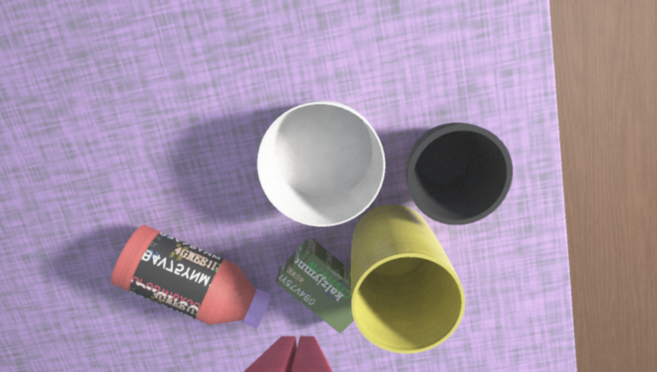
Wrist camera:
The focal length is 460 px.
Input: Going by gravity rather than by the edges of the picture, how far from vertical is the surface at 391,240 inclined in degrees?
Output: 0°
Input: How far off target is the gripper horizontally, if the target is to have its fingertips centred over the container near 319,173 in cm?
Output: 0.5 cm
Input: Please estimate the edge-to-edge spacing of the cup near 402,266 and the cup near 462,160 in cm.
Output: 1.1 cm
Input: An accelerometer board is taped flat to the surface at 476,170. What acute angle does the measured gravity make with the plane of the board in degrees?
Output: 16°
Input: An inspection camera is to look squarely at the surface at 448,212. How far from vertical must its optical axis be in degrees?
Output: 84°
